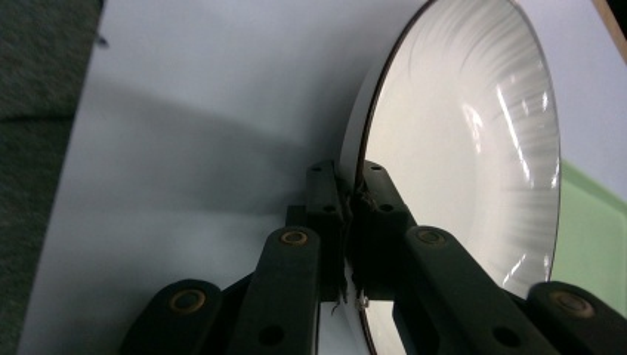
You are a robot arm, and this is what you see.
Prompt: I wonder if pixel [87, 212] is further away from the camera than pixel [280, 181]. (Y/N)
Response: N

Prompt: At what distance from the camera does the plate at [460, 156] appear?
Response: It's about 18.9 cm away.

